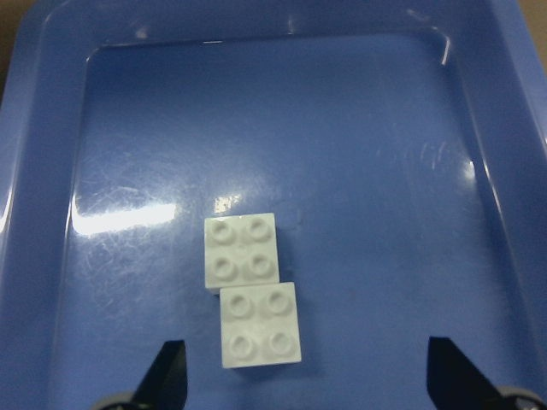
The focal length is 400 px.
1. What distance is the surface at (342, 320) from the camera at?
Estimated at 18cm.
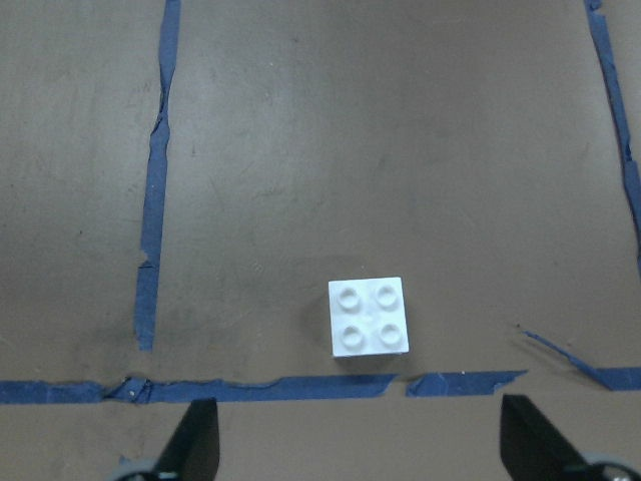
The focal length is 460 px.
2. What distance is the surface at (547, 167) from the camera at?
Estimated at 24cm.
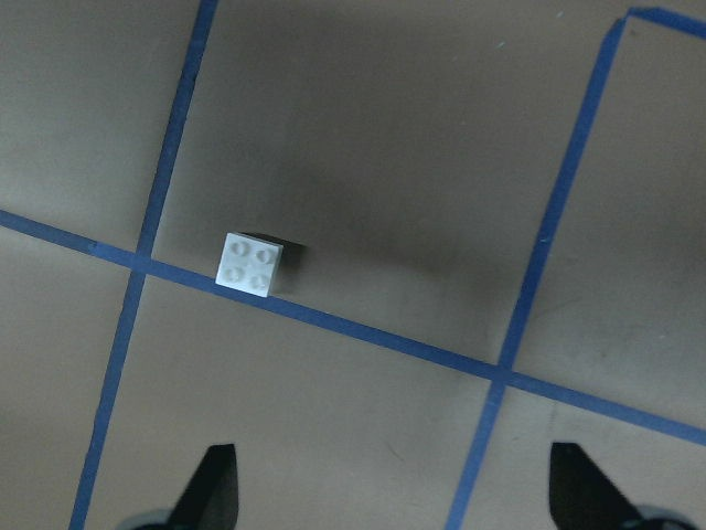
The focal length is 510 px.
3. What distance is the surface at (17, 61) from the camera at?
Estimated at 29cm.
